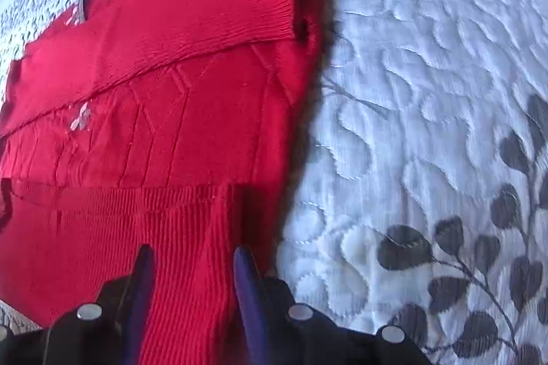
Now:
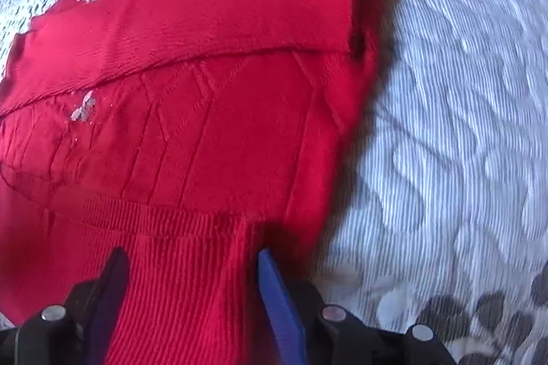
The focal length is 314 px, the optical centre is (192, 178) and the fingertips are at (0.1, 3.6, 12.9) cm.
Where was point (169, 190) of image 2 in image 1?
[158, 173]
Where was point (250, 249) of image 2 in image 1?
[231, 206]
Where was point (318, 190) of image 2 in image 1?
[278, 152]
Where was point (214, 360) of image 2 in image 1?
[206, 304]
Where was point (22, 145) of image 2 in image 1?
[27, 158]
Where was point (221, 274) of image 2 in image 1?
[205, 232]
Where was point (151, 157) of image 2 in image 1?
[141, 149]
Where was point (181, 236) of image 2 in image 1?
[170, 207]
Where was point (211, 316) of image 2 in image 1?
[201, 267]
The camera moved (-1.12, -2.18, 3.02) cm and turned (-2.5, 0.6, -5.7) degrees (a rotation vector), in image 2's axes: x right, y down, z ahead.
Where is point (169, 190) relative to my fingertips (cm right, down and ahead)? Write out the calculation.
Match in image 1: (158, 173)
Lens distortion: small
Corrected for the turn = (158, 173) rotated by (2.5, -0.6, 5.7) degrees = (156, 156)
Parallax in y = 156 - 190 = -34 px
Pixels from centre = 156 - 178 = -22 px
Depth = (focal length · move down - pixels from centre · move ahead) / parallax = (314 · (-2.18) - (-22) · 3.02) / (-34) = (-684.52 - (-66.44)) / (-34) = -618.08 / (-34) = 18.2 cm
Right of the camera = (x - centre x) · depth / focal length = (169 - 192) · 18.2 / 314 = -1.3 cm
Down from the camera = (y - centre y) · depth / focal length = (190 - 178) · 18.2 / 314 = 0.7 cm
Offset = (right, down, depth) - fingertips = (-1.3, 0.7, 18.2) - (0.1, 3.6, 12.9) = (-1.4, -2.9, 5.3) cm
Between the fingers? no
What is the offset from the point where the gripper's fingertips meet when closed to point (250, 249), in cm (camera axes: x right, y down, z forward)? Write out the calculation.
Match in image 1: (231, 206)
Lens distortion: small
Corrected for the turn = (231, 206) rotated by (2.5, -0.6, 5.7) degrees = (225, 196)
Parallax in y = 196 - 249 = -53 px
Pixels from centre = 196 - 178 = 18 px
Depth = (focal length · move down - pixels from centre · move ahead) / parallax = (314 · (-2.18) - 18 · 3.02) / (-53) = (-684.52 - 54.36) / (-53) = -738.88 / (-53) = 13.9 cm
Right of the camera ≈ 2.6 cm
Down from the camera ≈ 3.3 cm
Offset = (right, down, depth) - fingertips = (2.6, 3.3, 13.9) - (0.1, 3.6, 12.9) = (2.5, -0.3, 1.0) cm
Between the fingers? maybe
